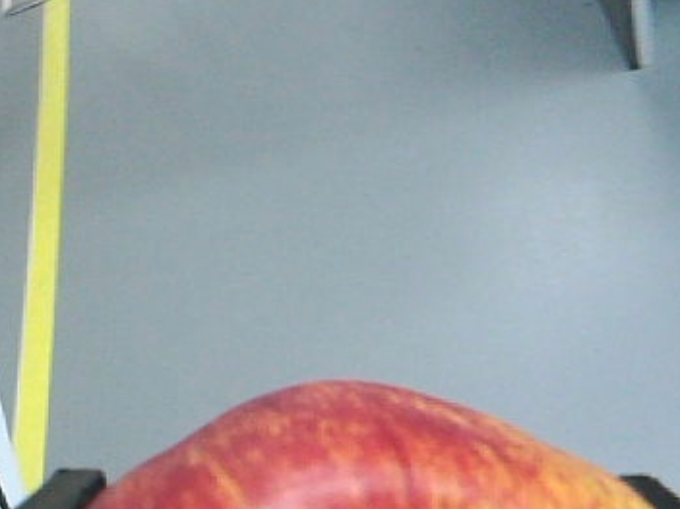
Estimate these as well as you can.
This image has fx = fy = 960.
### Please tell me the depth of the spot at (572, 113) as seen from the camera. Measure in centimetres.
145.3 centimetres

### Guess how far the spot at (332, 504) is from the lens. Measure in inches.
3.4 inches

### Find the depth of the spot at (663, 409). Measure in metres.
1.153 metres

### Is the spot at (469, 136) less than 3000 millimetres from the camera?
Yes

